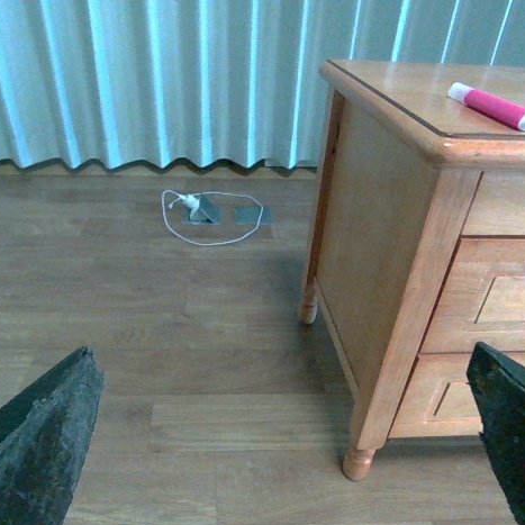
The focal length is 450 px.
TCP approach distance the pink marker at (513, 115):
31.3 cm
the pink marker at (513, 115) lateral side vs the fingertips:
right
